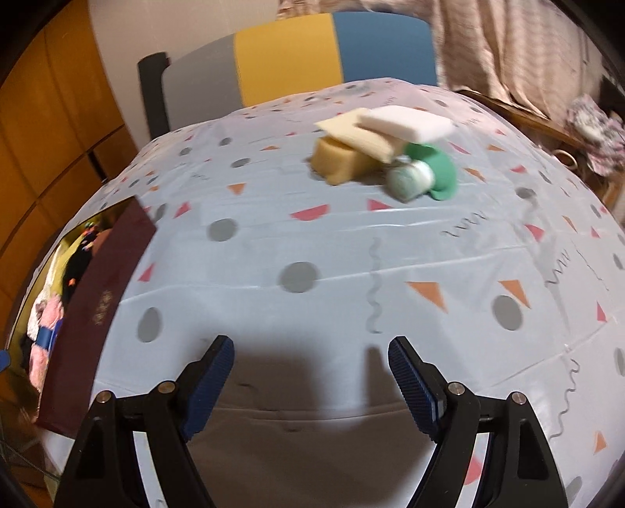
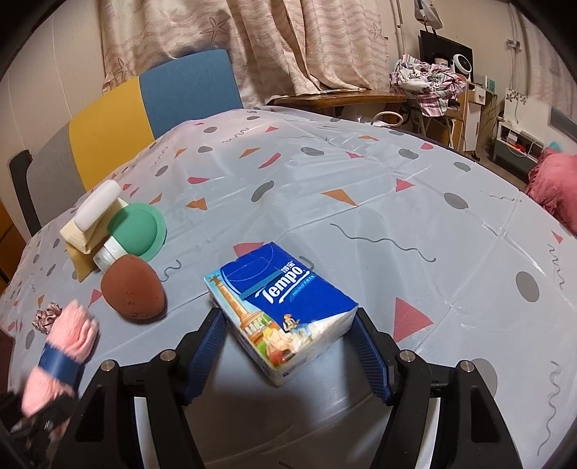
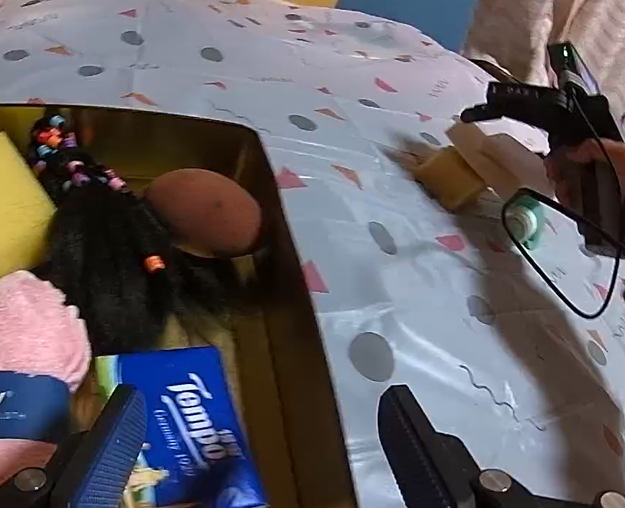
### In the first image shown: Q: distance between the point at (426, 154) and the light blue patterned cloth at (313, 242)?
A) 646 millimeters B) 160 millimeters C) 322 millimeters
B

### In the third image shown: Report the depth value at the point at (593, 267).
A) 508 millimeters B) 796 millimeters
A

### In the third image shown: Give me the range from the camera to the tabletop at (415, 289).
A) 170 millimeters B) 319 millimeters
B

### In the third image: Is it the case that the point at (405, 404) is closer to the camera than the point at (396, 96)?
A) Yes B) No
A

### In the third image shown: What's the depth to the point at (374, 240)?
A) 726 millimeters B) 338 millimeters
B

